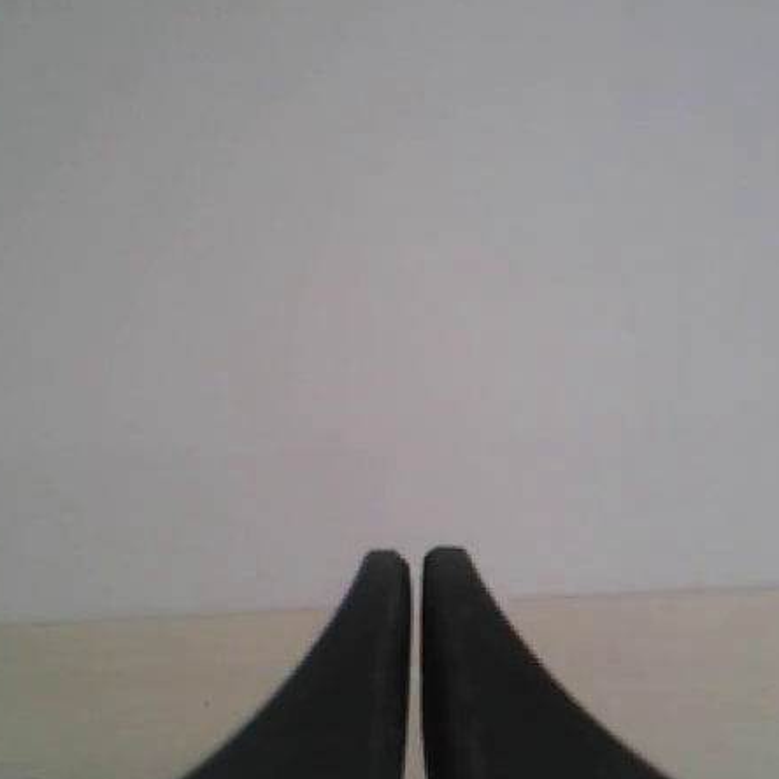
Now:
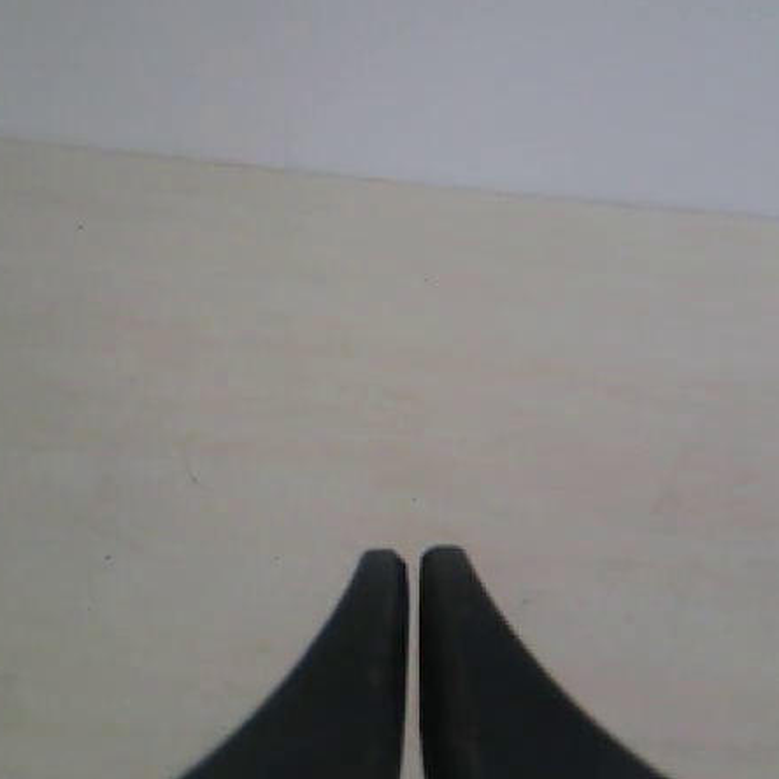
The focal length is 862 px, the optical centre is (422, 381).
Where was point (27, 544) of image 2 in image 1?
out of view
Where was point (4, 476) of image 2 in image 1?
out of view
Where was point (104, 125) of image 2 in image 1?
[223, 607]
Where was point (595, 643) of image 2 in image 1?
out of view
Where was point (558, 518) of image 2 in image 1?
out of view
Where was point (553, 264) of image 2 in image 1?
[623, 686]
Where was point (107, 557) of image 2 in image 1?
out of view
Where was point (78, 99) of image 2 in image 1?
[202, 591]
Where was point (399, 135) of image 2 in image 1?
hidden
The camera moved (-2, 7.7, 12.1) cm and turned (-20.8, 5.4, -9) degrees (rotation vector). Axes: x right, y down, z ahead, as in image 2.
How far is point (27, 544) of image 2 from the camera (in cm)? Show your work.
In image 1: out of view, so can't triangulate
Estimated depth ≈ 34.3 cm
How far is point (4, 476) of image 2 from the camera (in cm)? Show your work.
In image 1: out of view, so can't triangulate
Estimated depth ≈ 37.2 cm
